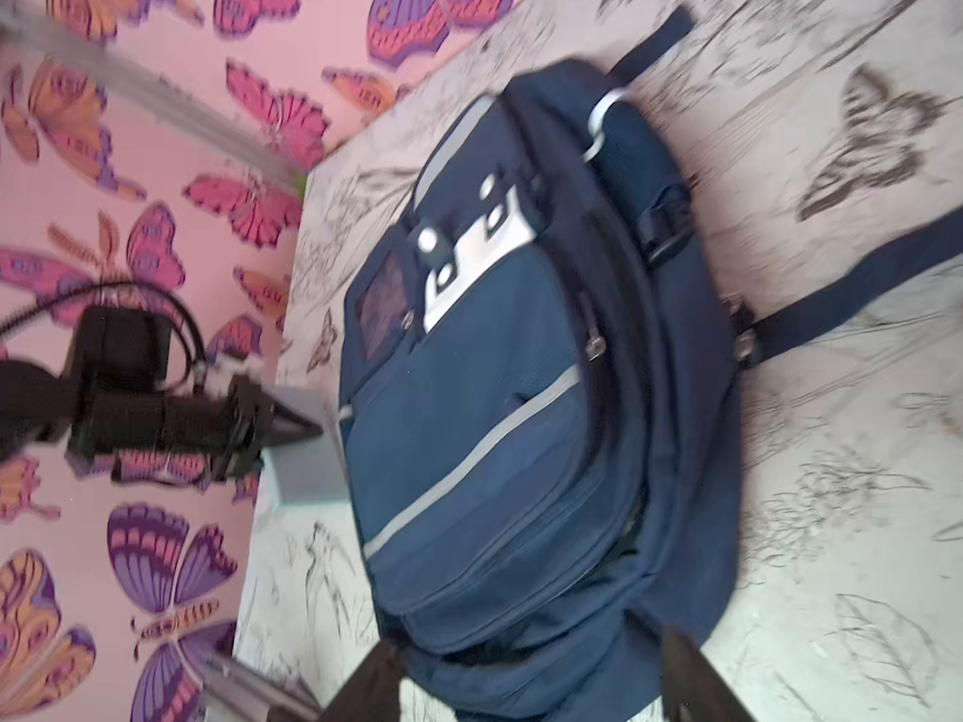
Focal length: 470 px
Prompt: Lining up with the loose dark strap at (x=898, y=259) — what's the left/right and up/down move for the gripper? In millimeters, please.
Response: 199 mm to the right, then 38 mm up

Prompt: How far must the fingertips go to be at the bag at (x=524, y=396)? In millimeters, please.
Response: 173 mm

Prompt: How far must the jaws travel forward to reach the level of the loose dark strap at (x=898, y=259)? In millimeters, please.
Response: 189 mm

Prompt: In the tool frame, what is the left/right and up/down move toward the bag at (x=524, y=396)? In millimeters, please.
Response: 1 mm to the right, then 28 mm down

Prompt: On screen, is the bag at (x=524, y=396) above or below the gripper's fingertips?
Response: above

